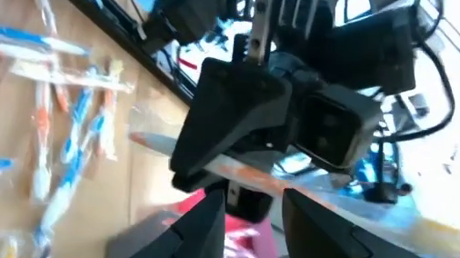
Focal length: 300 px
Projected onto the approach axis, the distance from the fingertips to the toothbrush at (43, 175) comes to 17.7 cm.
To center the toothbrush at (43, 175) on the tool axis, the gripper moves 20.5 cm to the left and 7.1 cm down.
